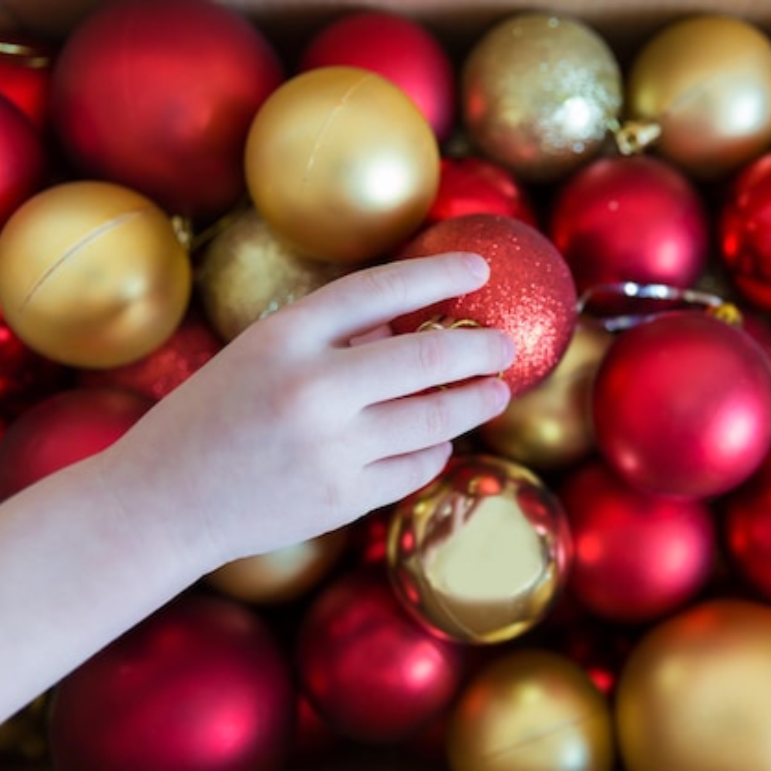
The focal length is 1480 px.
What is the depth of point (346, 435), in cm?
39.2
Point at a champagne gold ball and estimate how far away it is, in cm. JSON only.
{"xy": [91, 274], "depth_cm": 45.3}
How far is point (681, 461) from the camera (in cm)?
45.1
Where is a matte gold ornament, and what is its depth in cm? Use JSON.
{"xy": [341, 163], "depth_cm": 44.7}
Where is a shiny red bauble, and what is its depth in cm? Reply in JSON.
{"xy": [685, 405], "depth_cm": 45.0}
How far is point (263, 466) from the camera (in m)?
0.39
